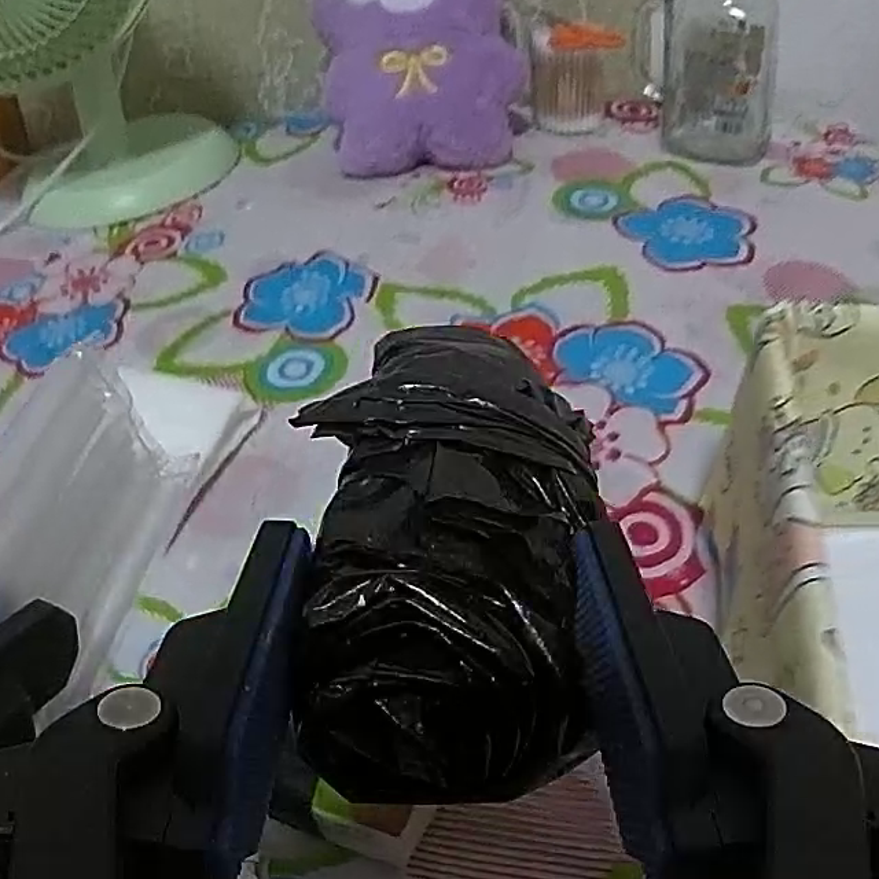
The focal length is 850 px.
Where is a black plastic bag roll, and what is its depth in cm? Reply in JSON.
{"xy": [433, 659], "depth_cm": 9.7}
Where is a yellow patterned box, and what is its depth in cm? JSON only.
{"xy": [868, 418], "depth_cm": 23.9}
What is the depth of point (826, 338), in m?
0.228
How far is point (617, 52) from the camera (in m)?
0.568
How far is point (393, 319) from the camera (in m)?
0.423
